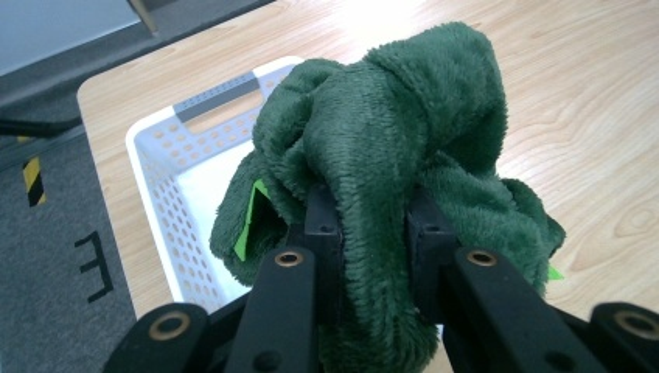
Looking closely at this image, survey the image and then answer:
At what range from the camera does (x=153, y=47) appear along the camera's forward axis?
124.1 centimetres

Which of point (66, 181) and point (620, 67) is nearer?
point (620, 67)

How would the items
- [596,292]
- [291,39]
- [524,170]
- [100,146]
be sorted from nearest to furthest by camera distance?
[596,292]
[524,170]
[100,146]
[291,39]

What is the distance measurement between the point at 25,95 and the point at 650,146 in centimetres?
166.9

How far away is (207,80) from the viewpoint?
0.408 m

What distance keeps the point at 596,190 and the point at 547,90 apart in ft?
0.402

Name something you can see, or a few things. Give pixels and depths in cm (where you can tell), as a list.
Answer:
- bright green tag [243,246]
- basket [167,177]: 32.3 cm

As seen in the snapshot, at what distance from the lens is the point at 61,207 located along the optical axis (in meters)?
1.007

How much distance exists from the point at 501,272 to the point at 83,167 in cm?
128.7

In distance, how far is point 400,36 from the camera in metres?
0.420

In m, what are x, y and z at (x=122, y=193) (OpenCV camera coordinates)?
(-0.214, 0.008, 0.347)

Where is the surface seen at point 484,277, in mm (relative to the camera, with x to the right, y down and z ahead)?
(30, 17, 64)

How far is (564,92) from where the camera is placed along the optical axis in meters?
0.369

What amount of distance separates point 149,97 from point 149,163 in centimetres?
14.8

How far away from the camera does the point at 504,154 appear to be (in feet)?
1.115

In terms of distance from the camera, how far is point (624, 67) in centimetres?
37.9

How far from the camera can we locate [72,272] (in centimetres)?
92.1

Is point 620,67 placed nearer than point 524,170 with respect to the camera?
No
